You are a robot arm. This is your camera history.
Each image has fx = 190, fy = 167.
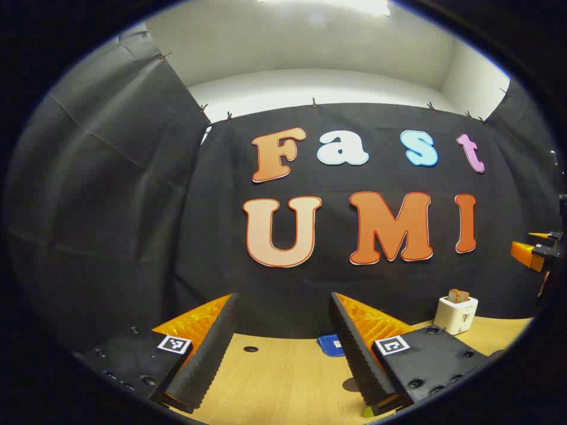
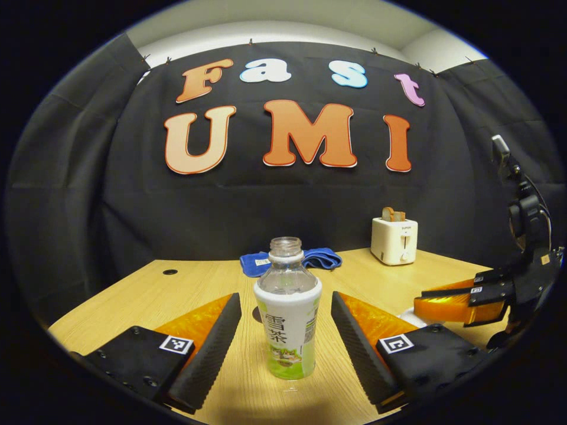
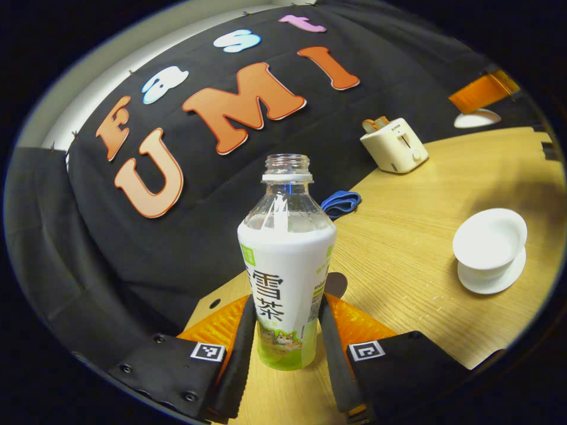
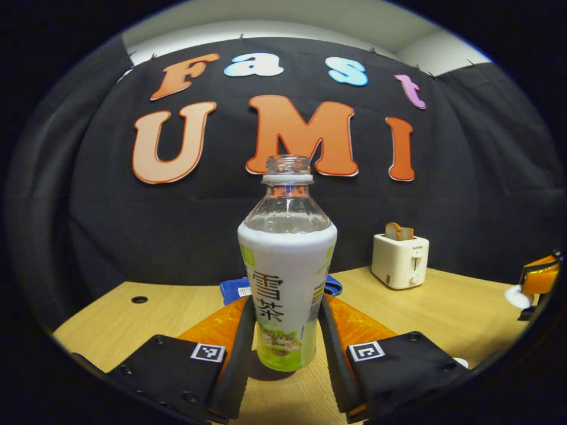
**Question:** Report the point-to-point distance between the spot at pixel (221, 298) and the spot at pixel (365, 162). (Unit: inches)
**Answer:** 25.2

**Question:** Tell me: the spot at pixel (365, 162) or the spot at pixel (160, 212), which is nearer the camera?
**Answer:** spot at pixel (160, 212)

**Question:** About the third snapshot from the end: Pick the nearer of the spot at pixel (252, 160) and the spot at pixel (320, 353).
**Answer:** spot at pixel (320, 353)

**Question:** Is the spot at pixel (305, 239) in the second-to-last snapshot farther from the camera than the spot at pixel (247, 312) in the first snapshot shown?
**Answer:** No.

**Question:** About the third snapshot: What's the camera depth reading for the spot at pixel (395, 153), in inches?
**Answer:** 17.3

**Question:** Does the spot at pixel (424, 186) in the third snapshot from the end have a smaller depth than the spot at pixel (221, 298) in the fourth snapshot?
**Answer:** No.

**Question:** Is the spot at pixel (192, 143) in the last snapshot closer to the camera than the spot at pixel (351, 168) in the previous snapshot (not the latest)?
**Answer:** Yes.

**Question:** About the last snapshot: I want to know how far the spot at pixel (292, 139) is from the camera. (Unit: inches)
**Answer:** 20.1

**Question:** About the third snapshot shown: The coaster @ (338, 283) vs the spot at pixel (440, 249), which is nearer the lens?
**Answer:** spot at pixel (440, 249)

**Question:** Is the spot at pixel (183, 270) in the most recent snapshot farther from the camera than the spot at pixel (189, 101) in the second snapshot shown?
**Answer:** No.

